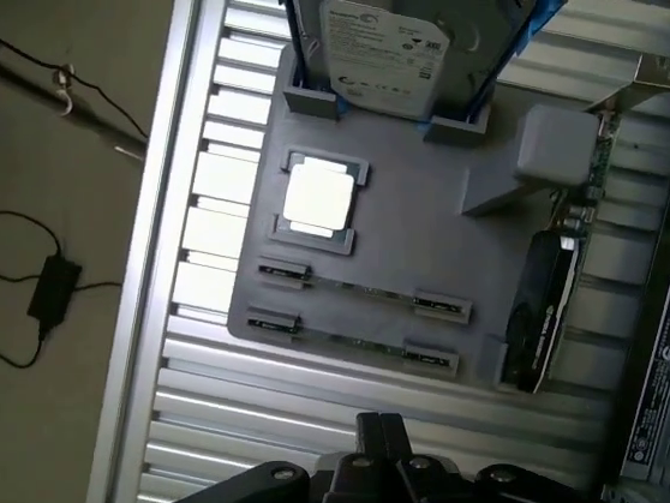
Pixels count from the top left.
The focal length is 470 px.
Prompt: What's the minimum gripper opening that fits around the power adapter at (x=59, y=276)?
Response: Approximately 0.3 feet

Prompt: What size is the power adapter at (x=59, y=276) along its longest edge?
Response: Approximately 0.7 feet

